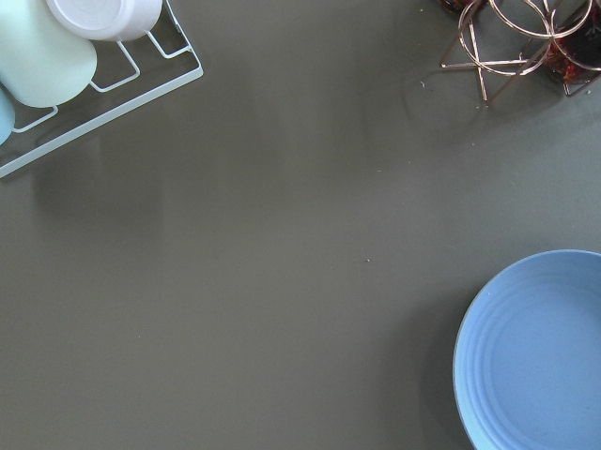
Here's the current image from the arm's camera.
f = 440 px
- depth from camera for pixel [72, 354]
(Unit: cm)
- 39.3 cm
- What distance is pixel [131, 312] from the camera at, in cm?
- 40.0 cm
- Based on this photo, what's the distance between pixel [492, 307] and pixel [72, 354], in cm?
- 38.2 cm
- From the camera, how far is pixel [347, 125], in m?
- 0.435 m
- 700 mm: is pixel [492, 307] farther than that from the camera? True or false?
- false
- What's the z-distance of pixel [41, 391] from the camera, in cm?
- 38.7 cm
